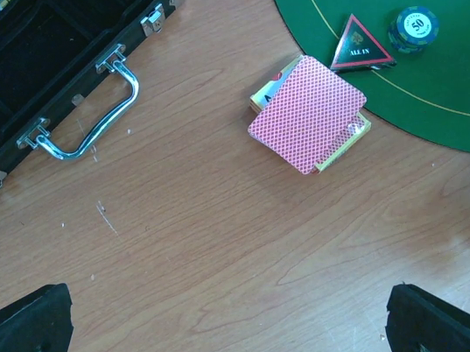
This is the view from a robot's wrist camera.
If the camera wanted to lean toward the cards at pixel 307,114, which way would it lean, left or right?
Right.
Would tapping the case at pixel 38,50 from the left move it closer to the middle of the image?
Yes.
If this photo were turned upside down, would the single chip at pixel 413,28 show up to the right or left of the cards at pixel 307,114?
Left.
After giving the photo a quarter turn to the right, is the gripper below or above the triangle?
Above.
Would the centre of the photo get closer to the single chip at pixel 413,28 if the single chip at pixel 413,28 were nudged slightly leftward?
Yes.
